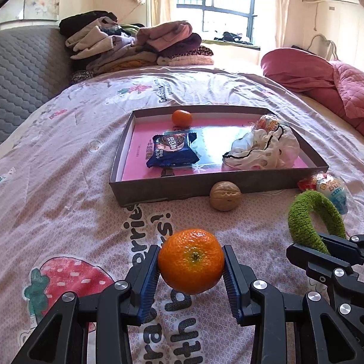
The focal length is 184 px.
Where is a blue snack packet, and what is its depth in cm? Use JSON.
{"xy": [172, 149], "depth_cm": 23.3}
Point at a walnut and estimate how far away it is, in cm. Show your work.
Location: (225, 196)
Edges: (209, 196), (242, 196)
Size in the image = 242 − 209 = 33 px
True size ≈ 3.5 cm
Distance = focal length × true size / size in the image = 184 × 3.5 / 33 = 19.5 cm
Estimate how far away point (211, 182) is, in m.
0.199
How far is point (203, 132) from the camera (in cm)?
31.4
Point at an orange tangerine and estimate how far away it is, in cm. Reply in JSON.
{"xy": [191, 261], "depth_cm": 9.4}
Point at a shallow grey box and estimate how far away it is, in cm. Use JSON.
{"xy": [122, 159], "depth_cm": 23.8}
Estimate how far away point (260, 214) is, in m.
0.193
